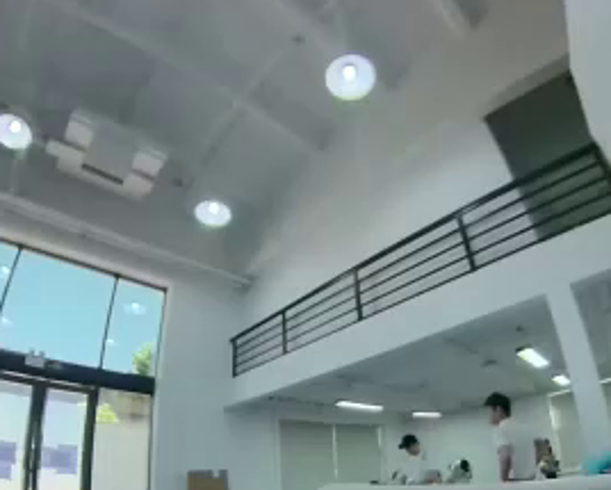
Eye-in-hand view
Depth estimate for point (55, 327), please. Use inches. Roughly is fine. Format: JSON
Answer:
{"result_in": 184}
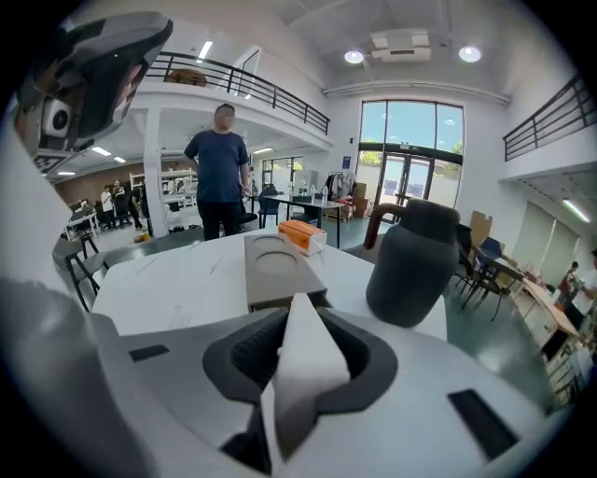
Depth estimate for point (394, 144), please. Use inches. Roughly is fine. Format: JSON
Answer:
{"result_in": 143}
